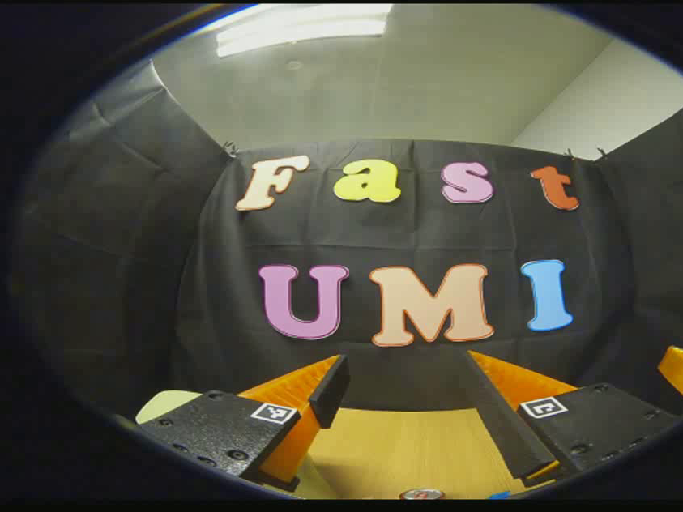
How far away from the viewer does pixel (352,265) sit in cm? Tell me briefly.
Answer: Roughly 75.5cm.
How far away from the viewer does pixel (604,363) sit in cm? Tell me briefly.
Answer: Roughly 40.8cm.
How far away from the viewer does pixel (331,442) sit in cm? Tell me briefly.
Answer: Roughly 55.1cm.
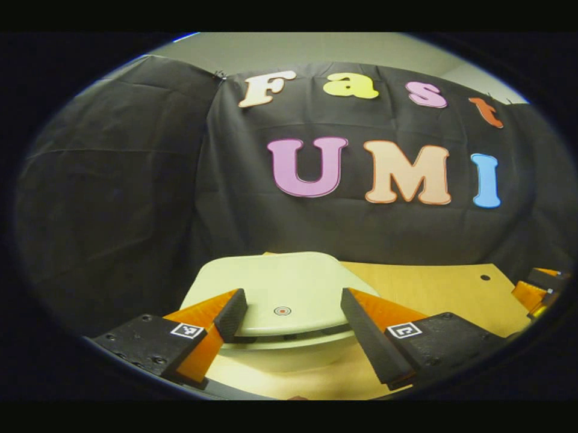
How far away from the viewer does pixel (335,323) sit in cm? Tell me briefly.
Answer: Roughly 12.9cm.
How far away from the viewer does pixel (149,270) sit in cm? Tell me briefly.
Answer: Roughly 55.4cm.
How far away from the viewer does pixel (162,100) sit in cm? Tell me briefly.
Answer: Roughly 50.6cm.
